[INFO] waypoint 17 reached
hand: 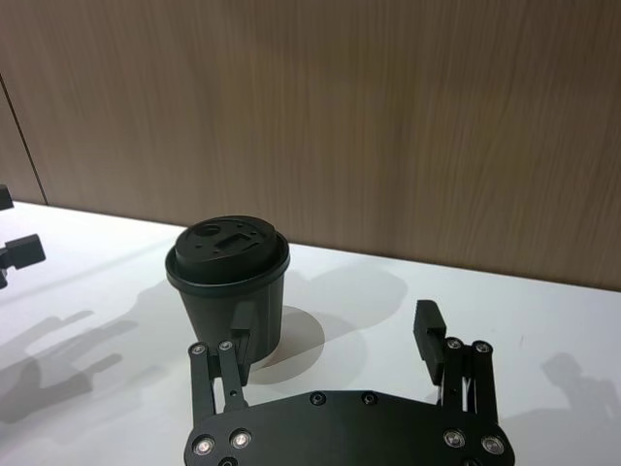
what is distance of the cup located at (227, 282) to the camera Roughly 9.8 inches
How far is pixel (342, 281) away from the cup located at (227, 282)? Roughly 7.3 inches
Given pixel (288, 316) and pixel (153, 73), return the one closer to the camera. Pixel (288, 316)
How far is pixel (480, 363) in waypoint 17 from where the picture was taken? Roughly 5.6 inches
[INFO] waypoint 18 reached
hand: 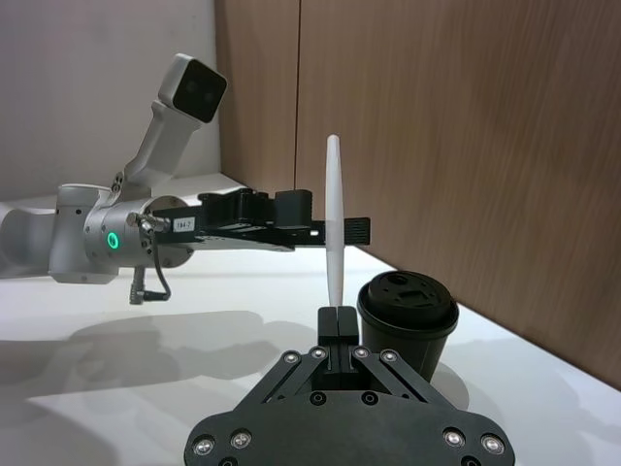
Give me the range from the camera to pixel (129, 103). Roughly 33.4 inches
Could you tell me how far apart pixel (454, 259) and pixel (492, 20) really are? Roughly 11.3 inches
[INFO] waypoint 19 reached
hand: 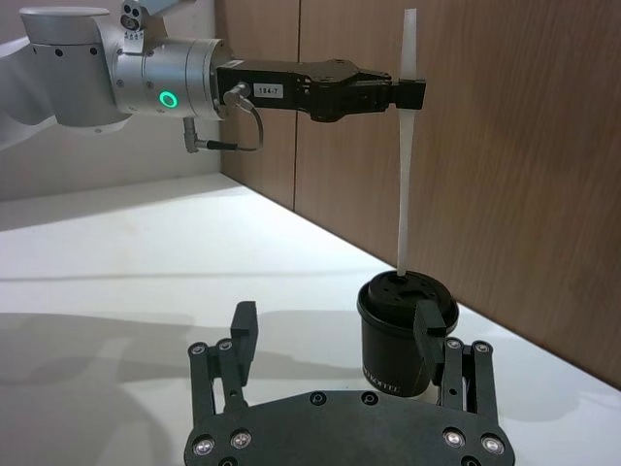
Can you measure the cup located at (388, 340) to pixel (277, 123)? Roughly 22.0 inches
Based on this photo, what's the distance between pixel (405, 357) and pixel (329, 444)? Roughly 9.4 inches
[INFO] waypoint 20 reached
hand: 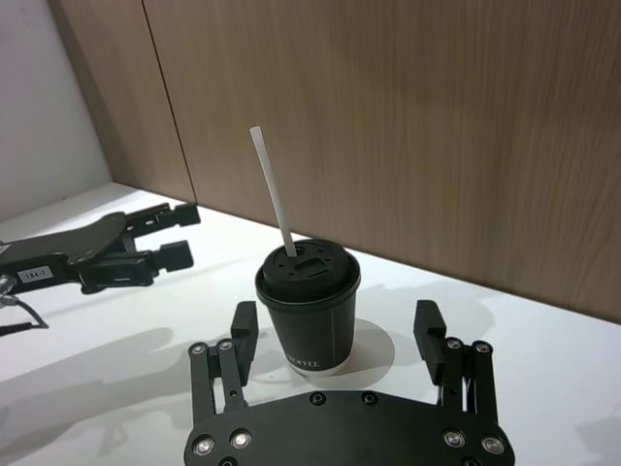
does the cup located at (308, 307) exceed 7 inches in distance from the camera Yes
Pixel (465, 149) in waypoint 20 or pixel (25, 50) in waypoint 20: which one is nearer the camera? Pixel (465, 149) in waypoint 20
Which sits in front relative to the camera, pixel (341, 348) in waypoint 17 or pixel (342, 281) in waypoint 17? Pixel (341, 348) in waypoint 17
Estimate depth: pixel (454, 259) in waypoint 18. Roughly 20.3 inches
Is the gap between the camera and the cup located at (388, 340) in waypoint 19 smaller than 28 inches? Yes
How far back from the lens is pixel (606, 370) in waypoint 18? Roughly 15.5 inches
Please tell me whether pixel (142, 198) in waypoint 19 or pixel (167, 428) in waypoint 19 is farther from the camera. Pixel (142, 198) in waypoint 19
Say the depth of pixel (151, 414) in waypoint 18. Roughly 13.4 inches
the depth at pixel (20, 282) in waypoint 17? Roughly 16.3 inches
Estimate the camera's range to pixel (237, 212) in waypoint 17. Roughly 19.5 inches
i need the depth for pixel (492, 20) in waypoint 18 Roughly 16.0 inches
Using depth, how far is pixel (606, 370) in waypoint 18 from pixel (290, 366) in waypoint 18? Roughly 16.4 inches
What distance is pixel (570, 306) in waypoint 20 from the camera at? Roughly 15.1 inches
